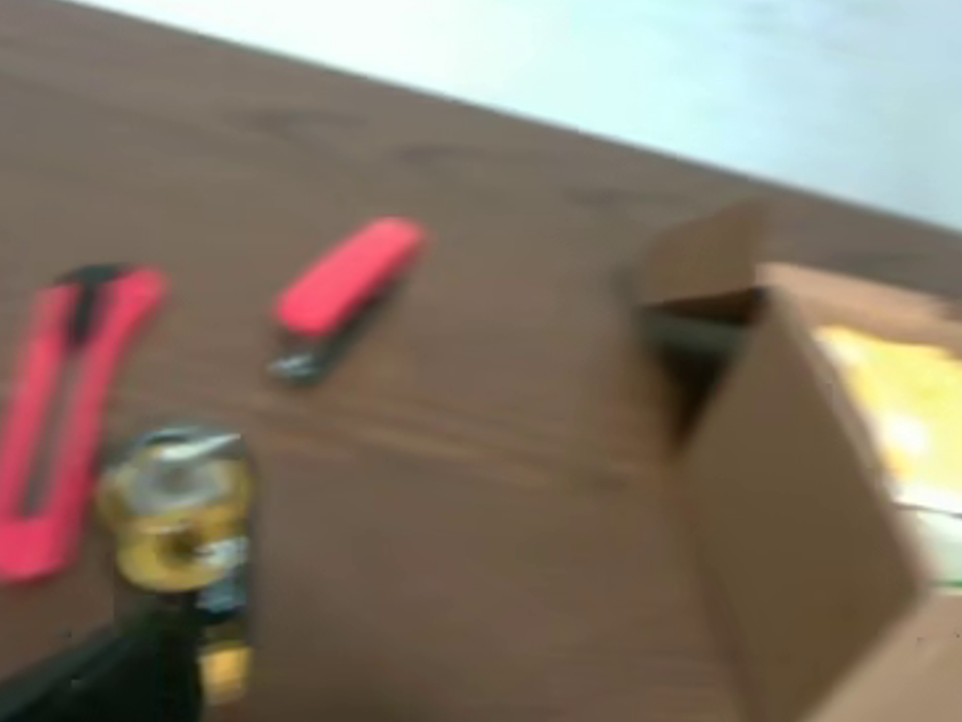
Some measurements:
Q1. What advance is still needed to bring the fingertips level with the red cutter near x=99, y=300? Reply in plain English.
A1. The gripper's remaining advance to be level with the red cutter near x=99, y=300 is 229 mm.

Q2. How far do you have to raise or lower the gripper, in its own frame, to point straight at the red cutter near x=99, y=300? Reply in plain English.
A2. The gripper's vertical error to the red cutter near x=99, y=300, expressed in its own frame, is 52 mm down.

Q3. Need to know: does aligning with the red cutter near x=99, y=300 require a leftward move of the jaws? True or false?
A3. True.

